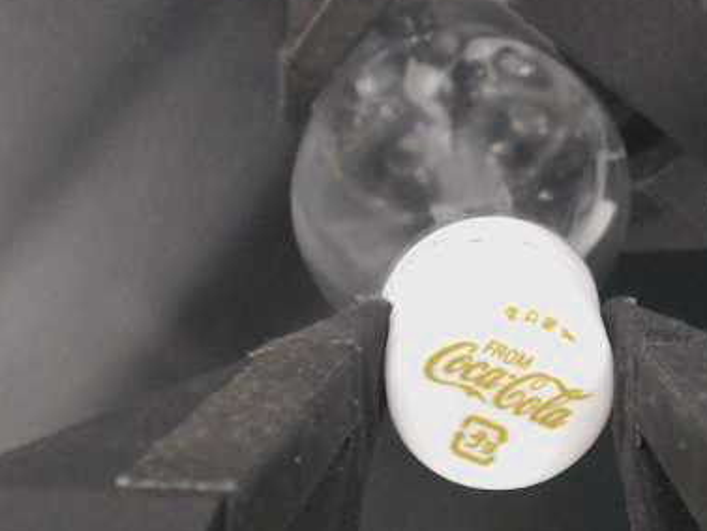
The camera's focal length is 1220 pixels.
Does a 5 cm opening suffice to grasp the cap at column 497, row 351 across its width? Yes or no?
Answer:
Yes
